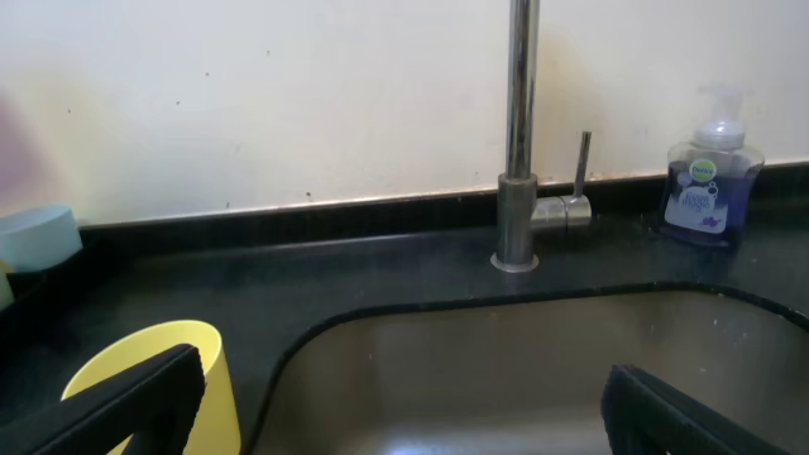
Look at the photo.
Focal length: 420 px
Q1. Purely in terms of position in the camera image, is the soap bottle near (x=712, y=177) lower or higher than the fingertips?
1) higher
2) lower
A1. 1

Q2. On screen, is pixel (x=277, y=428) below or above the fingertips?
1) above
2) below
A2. 2

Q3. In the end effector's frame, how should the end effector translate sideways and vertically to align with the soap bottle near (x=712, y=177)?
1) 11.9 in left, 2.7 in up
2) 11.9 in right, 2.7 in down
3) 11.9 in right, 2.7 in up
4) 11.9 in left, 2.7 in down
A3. 2

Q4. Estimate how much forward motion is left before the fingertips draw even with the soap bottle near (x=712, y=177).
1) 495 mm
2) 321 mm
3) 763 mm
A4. 2

